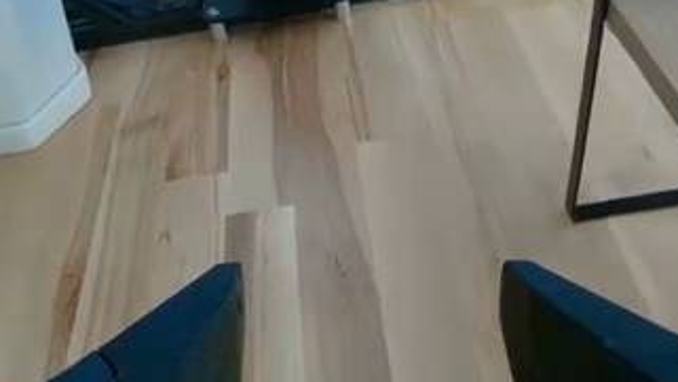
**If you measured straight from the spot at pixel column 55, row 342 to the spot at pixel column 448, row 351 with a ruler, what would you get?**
8.6 in or so.

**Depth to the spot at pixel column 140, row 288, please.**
Roughly 15.9 in.

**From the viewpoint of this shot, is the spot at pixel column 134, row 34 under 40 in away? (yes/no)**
yes

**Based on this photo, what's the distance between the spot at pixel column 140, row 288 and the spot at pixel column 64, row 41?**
Around 8.5 in, point to point.

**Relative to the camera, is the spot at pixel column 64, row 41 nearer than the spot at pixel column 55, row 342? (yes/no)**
no

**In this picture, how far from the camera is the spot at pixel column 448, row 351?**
Around 13.9 in.

